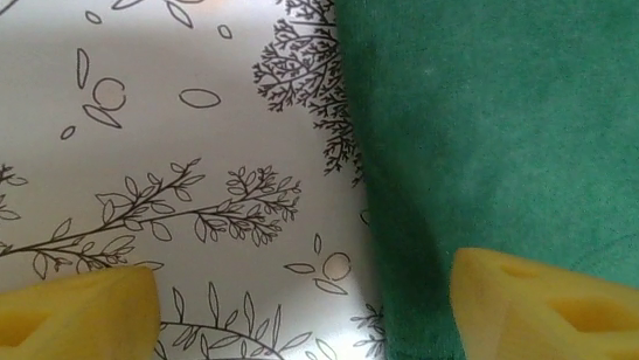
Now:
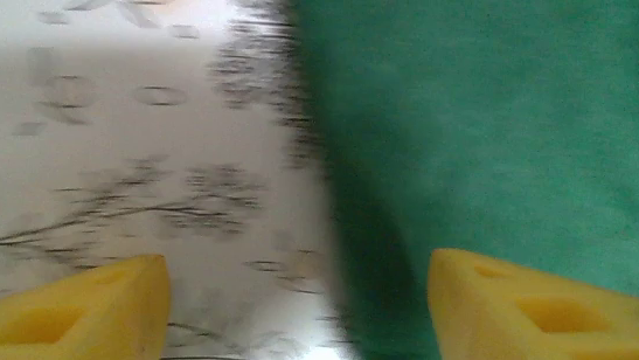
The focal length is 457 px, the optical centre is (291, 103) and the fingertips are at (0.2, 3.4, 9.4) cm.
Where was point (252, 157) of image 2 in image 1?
[289, 160]
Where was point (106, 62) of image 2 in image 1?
[146, 62]
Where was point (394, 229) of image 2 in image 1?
[428, 232]
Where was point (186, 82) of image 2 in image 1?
[224, 83]
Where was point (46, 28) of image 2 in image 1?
[87, 27]
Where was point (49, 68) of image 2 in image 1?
[91, 67]
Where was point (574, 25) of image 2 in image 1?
[615, 27]
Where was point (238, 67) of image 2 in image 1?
[276, 67]
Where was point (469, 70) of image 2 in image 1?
[509, 73]
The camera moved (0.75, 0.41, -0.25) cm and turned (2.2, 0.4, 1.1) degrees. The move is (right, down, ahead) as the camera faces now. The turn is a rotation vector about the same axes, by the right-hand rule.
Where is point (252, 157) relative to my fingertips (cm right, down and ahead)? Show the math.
Same point in image 1: (289, 160)
Lens distortion: small
With the camera's turn undone = (289, 160) rotated by (-2.2, -0.4, -1.1) degrees = (287, 178)
Disparity in x = 287 - 252 = 35 px
Pixels from centre = 287 - 291 = -4 px
Depth = (focal length * move right - pixels from centre * move ahead) / disparity = (457 * 0.75 - (-4) * (-0.25)) / 35 = (342.75 - 1) / 35 = 341.75 / 35 = 9.8 cm
Right of the camera = (x - centre x) * depth / focal length = (252 - 291) * 9.8 / 457 = -0.8 cm
Down from the camera = (y - centre y) * depth / focal length = (157 - 103) * 9.8 / 457 = 1.2 cm
Offset = (right, down, depth) - fingertips = (-0.8, 1.2, 9.8) - (0.2, 3.4, 9.4) = (-1.0, -2.2, 0.4) cm
Is that point where the fingertips would close? no
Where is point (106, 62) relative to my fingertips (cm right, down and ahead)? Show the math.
Same point in image 1: (146, 62)
Lens distortion: small
With the camera's turn undone = (146, 62) rotated by (-2.2, -0.4, -1.1) degrees = (142, 82)
Disparity in x = 142 - 106 = 36 px
Pixels from centre = 142 - 291 = -149 px
Depth = (focal length * move right - pixels from centre * move ahead) / disparity = (457 * 0.75 - (-149) * (-0.25)) / 36 = (342.75 - 37.25) / 36 = 305.5 / 36 = 8.5 cm
Right of the camera = (x - centre x) * depth / focal length = (106 - 291) * 8.5 / 457 = -3.4 cm
Down from the camera = (y - centre y) * depth / focal length = (62 - 103) * 8.5 / 457 = -0.8 cm
Offset = (right, down, depth) - fingertips = (-3.4, -0.8, 8.5) - (0.2, 3.4, 9.4) = (-3.6, -4.2, -0.9) cm
Is that point where the fingertips would close? no
